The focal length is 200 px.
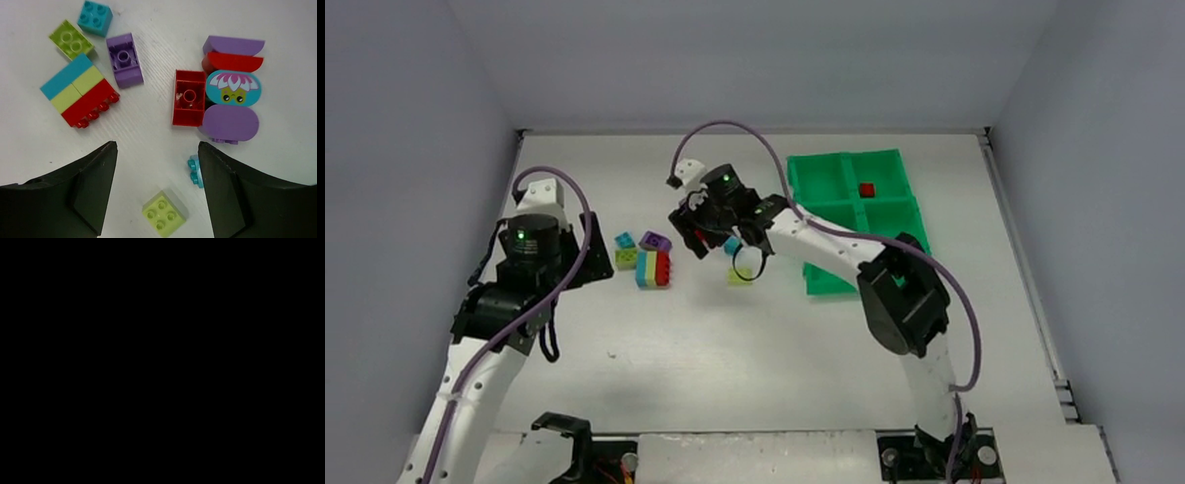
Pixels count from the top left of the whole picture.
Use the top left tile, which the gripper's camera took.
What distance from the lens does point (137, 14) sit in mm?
249

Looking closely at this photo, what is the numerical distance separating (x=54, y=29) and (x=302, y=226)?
0.974 ft

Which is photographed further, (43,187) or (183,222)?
(183,222)

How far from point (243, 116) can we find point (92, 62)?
19.2 centimetres

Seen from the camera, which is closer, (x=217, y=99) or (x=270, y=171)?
(x=217, y=99)

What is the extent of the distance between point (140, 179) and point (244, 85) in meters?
0.164

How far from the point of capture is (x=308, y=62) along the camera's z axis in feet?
0.809

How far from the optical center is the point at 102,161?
4.49 inches

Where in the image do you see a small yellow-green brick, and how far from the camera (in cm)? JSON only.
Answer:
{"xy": [163, 213], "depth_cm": 22.0}

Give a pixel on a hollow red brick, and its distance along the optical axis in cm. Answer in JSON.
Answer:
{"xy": [189, 97], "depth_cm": 21.0}

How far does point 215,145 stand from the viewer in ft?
0.795

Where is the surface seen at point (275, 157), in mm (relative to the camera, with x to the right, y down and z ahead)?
(148, 49, 242)

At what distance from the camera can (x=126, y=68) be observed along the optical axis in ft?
0.733

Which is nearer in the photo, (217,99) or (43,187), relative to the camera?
(43,187)

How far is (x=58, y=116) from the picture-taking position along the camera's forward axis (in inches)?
9.58

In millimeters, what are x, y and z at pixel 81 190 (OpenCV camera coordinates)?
(-33, 32, 84)

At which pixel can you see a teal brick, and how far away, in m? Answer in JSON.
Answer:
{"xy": [195, 171], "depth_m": 0.221}

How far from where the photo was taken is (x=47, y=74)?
246mm

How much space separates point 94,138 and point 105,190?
0.131m

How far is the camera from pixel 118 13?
24.9cm
